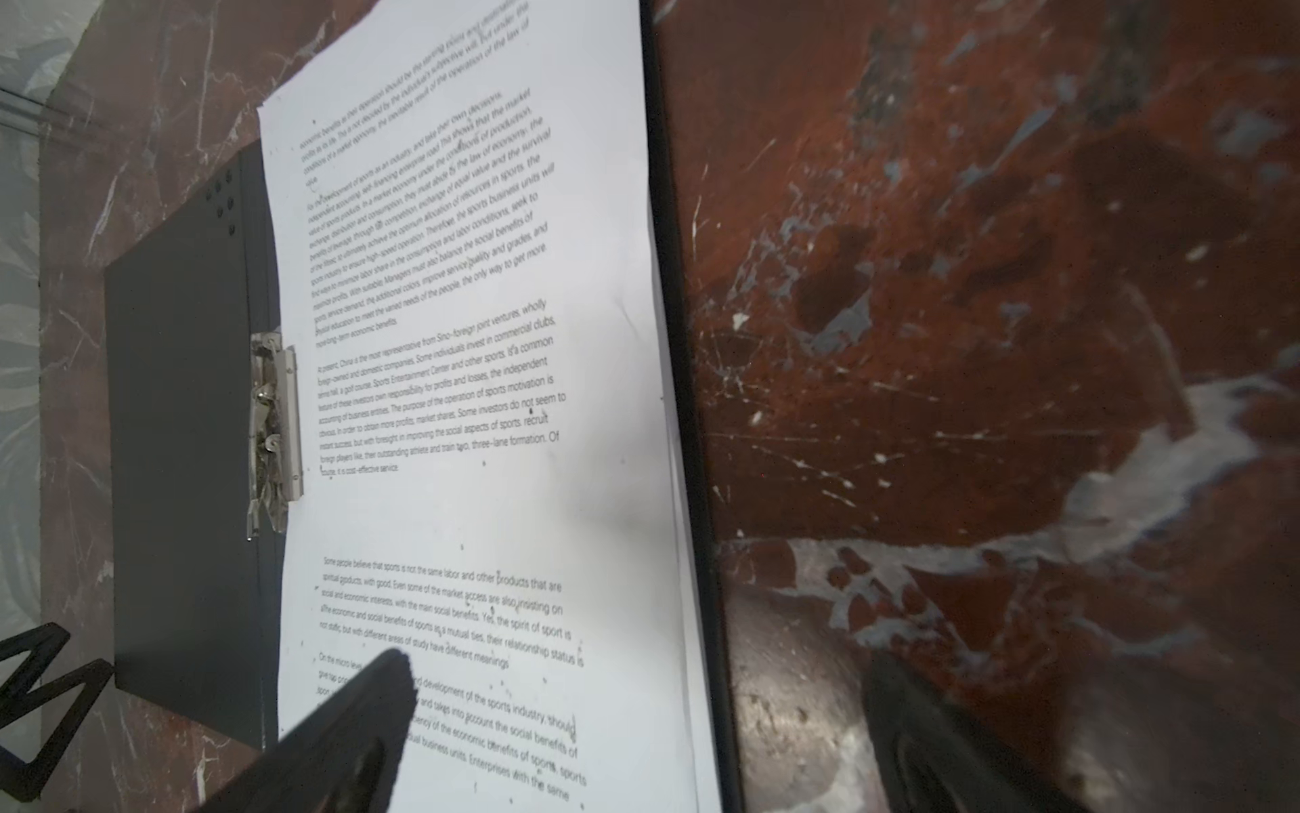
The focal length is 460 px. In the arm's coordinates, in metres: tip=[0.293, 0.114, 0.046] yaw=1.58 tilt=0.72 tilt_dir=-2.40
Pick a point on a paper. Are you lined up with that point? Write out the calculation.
Paper: pixel (489, 546)
Where the gripper would land, going straight down: (692, 614)
Offset right in the image ≈ -0.074 m
Offset up in the image ≈ 0.010 m
Image right, in the arm's axes = (cos(yaw), sin(yaw)) = (cos(1.58), sin(1.58)) = (-0.009, 1.000)
Image up, in the arm's axes = (-sin(yaw), cos(yaw)) = (-1.000, -0.009)
Move = offset right × image right + offset up × image up = -0.074 × (-0.009, 1.000) + 0.010 × (-1.000, -0.009) = (-0.009, -0.074) m
Target = tip + move = (0.293, 0.114) + (-0.009, -0.074) = (0.284, 0.040) m
Distance to move = √((-0.009)² + (-0.074)²) = 0.075 m
Lined up (within 0.02 m)? 0.075 ≥ 0.02, so no
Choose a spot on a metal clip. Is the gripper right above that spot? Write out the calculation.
Metal clip: pixel (273, 402)
Where the gripper would land, going straight down: (692, 614)
Offset right in the image ≈ -0.226 m
Offset up in the image ≈ 0.062 m
Image right, in the arm's axes = (cos(yaw), sin(yaw)) = (cos(1.58), sin(1.58)) = (-0.009, 1.000)
Image up, in the arm's axes = (-sin(yaw), cos(yaw)) = (-1.000, -0.009)
Move = offset right × image right + offset up × image up = -0.226 × (-0.009, 1.000) + 0.062 × (-1.000, -0.009) = (-0.060, -0.227) m
Target = tip + move = (0.293, 0.114) + (-0.060, -0.227) = (0.233, -0.113) m
Distance to move = √((-0.060)² + (-0.227)²) = 0.235 m
Lined up (within 0.02 m)? 0.235 ≥ 0.02, so no
